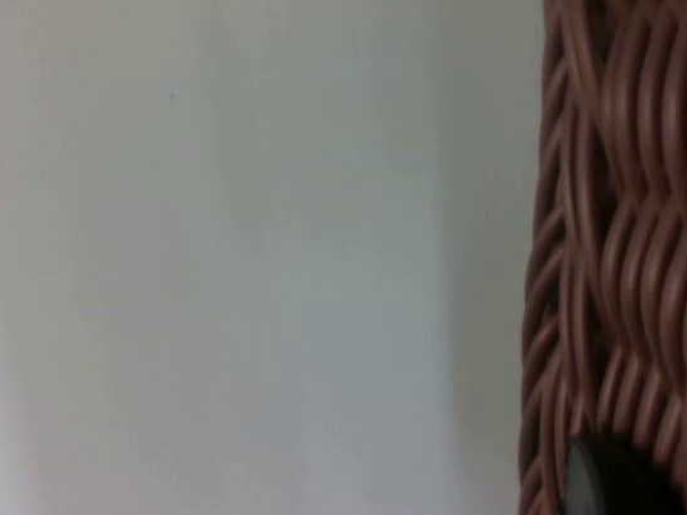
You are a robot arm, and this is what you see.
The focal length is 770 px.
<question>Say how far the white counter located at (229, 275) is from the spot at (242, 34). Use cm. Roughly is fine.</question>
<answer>The distance is about 7 centimeters.</answer>
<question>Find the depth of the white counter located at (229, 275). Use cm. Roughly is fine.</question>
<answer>25 centimeters or so.</answer>
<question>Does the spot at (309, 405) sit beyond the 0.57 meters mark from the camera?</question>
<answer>No.</answer>
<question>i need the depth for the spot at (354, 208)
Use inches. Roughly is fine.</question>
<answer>I'd estimate 10 inches.</answer>
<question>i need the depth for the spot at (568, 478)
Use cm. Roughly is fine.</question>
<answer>Roughly 13 centimeters from the viewpoint.</answer>
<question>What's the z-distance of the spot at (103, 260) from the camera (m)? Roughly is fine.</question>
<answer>Estimated at 0.23 meters.</answer>
